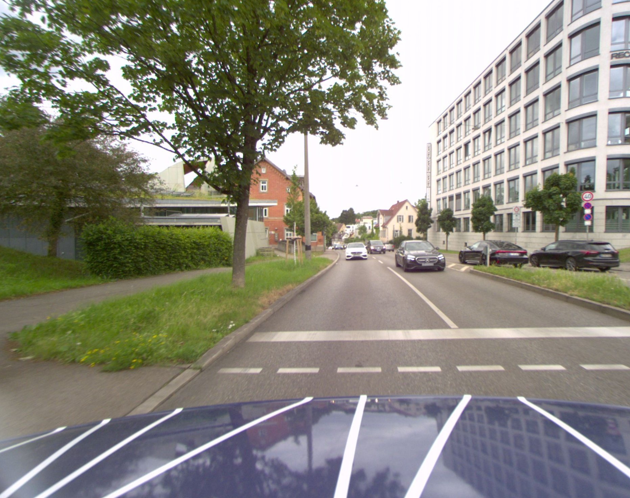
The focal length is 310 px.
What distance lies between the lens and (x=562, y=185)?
19153 mm

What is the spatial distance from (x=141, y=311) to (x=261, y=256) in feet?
63.4

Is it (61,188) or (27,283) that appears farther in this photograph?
(61,188)

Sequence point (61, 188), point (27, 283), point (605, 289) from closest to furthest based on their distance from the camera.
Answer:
1. point (605, 289)
2. point (27, 283)
3. point (61, 188)

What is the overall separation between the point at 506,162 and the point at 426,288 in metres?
28.8

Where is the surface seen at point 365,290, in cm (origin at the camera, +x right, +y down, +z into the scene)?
(170, 132, 975)

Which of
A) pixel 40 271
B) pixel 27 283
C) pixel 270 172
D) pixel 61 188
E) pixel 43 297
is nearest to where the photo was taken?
pixel 43 297

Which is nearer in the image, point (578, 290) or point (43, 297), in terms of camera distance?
point (578, 290)

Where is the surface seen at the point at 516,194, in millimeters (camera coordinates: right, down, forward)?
(21140, -5663, 28957)

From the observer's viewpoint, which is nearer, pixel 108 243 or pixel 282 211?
pixel 108 243

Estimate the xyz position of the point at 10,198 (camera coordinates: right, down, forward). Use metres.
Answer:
(-8.92, -1.55, 10.87)

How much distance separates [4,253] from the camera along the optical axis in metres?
12.1

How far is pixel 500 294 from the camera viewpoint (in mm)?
7888

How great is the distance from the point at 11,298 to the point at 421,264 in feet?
44.1

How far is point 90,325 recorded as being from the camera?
5875 millimetres

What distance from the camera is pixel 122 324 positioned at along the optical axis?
590 cm

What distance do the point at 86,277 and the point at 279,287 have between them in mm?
6477

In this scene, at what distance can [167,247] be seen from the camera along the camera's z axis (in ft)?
44.9

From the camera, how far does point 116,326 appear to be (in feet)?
19.3

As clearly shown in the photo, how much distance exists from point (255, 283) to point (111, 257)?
500 cm

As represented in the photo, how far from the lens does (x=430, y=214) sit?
51.1 m

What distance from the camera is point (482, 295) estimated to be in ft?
25.9

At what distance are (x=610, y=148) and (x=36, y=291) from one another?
31.8m
